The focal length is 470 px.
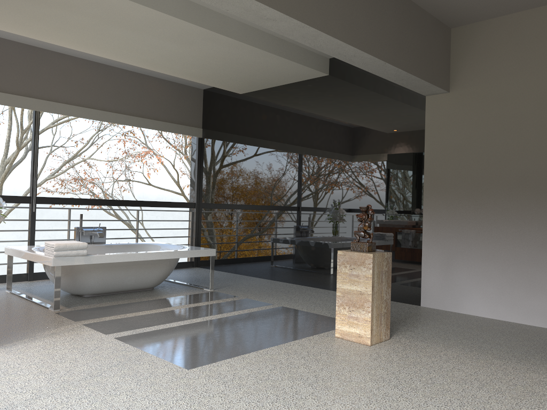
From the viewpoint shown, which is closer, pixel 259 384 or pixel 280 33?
pixel 259 384

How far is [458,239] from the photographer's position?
16.2 feet

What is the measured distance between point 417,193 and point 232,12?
3055 millimetres

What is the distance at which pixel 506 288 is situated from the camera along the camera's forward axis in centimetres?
459

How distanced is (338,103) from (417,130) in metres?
1.18

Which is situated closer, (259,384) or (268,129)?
(259,384)

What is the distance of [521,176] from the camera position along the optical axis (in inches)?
179

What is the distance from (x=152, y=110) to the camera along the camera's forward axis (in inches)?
287

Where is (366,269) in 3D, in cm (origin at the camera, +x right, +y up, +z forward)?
(71, -53, 362)

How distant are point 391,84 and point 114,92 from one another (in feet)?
12.8

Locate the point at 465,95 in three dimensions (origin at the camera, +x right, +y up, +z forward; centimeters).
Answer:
(200, 109, 493)

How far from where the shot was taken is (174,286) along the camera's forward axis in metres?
5.95

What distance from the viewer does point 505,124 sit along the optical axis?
15.3ft

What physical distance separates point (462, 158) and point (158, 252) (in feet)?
11.1

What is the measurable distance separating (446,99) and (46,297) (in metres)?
4.77

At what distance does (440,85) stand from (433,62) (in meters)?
0.26

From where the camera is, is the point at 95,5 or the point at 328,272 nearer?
the point at 95,5

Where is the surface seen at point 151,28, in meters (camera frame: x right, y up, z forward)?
(-1.22, 1.72, 4.74)

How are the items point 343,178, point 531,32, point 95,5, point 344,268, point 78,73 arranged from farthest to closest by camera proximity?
point 78,73
point 343,178
point 531,32
point 95,5
point 344,268

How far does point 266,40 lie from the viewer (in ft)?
17.5

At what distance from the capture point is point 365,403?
8.21 ft

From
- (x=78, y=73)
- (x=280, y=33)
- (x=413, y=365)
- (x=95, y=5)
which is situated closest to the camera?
(x=413, y=365)

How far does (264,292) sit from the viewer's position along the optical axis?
5.72m
